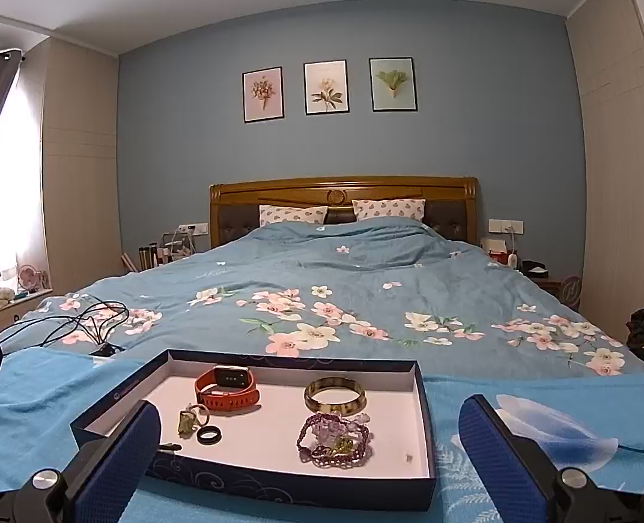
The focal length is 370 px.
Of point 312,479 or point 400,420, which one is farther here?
point 400,420

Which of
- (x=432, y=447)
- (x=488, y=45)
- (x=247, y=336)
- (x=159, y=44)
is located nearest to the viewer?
(x=432, y=447)

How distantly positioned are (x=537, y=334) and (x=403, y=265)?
0.986 meters

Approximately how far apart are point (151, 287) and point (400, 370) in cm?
110.4

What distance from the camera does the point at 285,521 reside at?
0.197 m

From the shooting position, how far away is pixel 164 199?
269.6 centimetres

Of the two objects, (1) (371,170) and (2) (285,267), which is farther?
(1) (371,170)

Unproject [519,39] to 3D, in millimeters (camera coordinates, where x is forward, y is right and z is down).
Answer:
(1998, 1400, -1613)

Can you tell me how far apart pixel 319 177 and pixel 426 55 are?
115.4 cm

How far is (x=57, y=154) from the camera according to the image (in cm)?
207.3

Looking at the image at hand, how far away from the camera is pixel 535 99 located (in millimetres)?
2055

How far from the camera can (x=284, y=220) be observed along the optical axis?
7.451ft

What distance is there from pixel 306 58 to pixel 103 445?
8.838 ft

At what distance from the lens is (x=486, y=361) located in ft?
1.978

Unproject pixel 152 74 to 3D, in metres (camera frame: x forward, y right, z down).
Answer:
(2.552, -1.367, -1.597)

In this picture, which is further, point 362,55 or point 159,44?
point 159,44

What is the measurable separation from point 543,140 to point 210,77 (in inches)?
95.14

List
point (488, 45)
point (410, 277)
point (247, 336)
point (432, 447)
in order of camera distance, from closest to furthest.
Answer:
point (432, 447)
point (247, 336)
point (410, 277)
point (488, 45)

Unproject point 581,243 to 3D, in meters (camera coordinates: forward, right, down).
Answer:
(2.145, 1.832, -0.179)

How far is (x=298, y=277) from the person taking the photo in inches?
45.40

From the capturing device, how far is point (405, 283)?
1246mm

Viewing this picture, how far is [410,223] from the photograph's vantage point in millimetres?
2046

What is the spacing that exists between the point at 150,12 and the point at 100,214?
1.636 m
